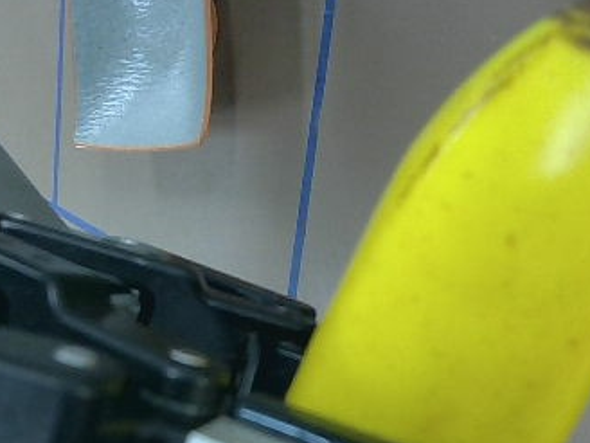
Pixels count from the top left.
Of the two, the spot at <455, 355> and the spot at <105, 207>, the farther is the spot at <105, 207>.
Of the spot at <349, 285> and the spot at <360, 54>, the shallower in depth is the spot at <349, 285>.
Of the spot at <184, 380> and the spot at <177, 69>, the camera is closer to the spot at <184, 380>.
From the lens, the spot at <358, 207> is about 23.7 in away.
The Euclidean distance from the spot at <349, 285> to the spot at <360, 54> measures 19.3 in.
